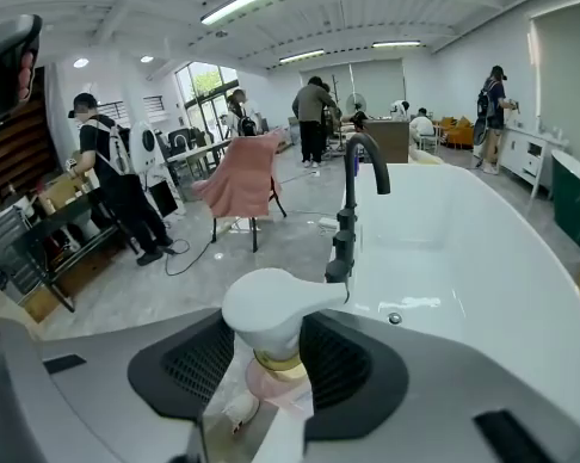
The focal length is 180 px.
Tell me how far it is between the spot at pixel (112, 230) and the spot at pixel (134, 320).
Options: 63 cm | 124 cm
-> 124 cm
depth check: the spot at pixel (112, 230) beyond the spot at pixel (228, 197)?
Options: No | Yes
-> Yes
When you look at this photo, can you tell me which of the two, the spot at pixel (407, 75) or the spot at pixel (234, 177), is positioned farther away from the camera that took it?
Options: the spot at pixel (234, 177) | the spot at pixel (407, 75)
-> the spot at pixel (407, 75)
What's the z-distance of the spot at pixel (134, 320) from the camera?
Options: 379 cm | 761 cm | 94 cm | 188 cm
-> 94 cm
Give me the depth of the spot at pixel (156, 304).
Options: 73 cm | 105 cm
-> 105 cm
What's the camera's distance to the spot at pixel (156, 238)?
Options: 162 cm | 241 cm | 361 cm | 538 cm
-> 162 cm
The spot at pixel (407, 75) is how far from the spot at pixel (156, 238)?
Options: 1582 cm | 7301 cm | 3398 cm | 736 cm
-> 736 cm
What is the Euclidean distance between the spot at pixel (234, 177) and the spot at pixel (228, 197)?
Options: 75 cm | 19 cm | 37 cm
-> 19 cm
